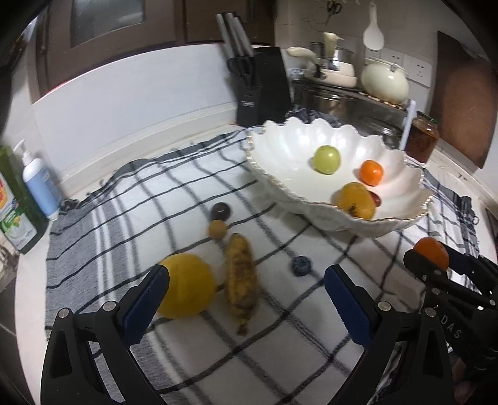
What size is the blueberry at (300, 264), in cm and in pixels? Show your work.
True size ≈ 2.1 cm
Edges: (300, 255), (302, 276)
Apparent size = √((302 - 300)² + (276 - 255)²) = 21 px
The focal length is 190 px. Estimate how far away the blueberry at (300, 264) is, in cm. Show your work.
Depth = focal length · true size / apparent size = 190 · 2.1 / 21 = 19.0 cm
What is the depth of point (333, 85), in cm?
44.0
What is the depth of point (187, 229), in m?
0.231
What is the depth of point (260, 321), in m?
0.149
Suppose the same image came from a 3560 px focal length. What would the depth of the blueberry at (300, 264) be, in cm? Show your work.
Depth = focal length · true size / apparent size = 3560 · 2.1 / 21 = 356.0 cm
